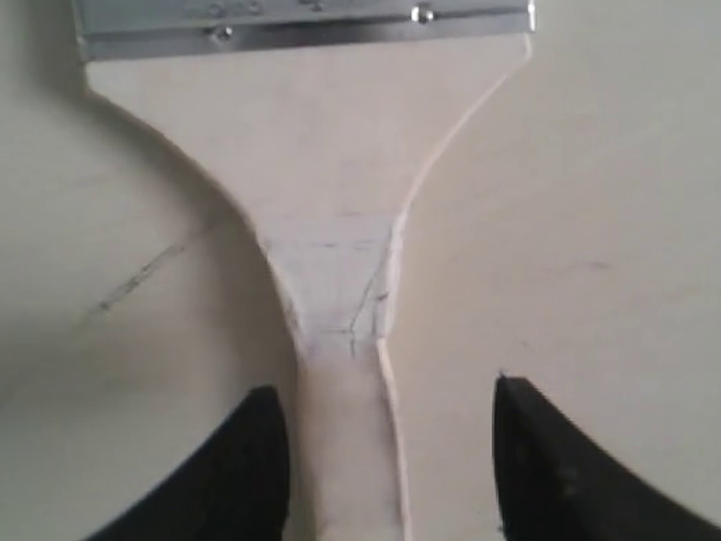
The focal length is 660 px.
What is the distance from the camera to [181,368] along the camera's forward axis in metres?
0.161

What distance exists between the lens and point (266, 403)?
107 mm

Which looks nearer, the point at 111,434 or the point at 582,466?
the point at 582,466

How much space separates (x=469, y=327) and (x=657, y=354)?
49 mm

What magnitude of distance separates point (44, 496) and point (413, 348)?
0.319 feet

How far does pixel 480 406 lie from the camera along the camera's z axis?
168mm

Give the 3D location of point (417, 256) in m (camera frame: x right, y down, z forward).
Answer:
(0.014, -0.003, 0.156)

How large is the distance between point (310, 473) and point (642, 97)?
118mm

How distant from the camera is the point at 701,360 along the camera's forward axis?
16.7cm

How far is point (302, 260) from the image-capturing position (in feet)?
0.481

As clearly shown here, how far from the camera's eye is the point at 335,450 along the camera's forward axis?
163 millimetres

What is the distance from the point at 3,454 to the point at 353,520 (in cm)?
8.6

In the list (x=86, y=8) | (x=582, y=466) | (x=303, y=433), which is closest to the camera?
(x=582, y=466)

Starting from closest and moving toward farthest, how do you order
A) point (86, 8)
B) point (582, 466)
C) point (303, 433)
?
point (582, 466), point (86, 8), point (303, 433)

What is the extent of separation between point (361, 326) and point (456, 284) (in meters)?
0.025

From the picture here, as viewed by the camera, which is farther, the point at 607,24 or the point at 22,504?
the point at 22,504

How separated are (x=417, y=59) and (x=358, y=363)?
0.071 m

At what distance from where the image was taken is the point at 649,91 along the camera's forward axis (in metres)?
0.149

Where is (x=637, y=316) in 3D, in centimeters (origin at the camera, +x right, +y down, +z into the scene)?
(6.9, 1.1, 16.3)

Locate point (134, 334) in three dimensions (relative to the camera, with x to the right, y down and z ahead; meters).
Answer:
(-0.053, 0.015, 0.158)

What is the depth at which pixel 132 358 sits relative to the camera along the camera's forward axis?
15.9 centimetres

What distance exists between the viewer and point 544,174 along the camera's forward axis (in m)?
0.153

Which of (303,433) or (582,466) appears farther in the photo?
(303,433)
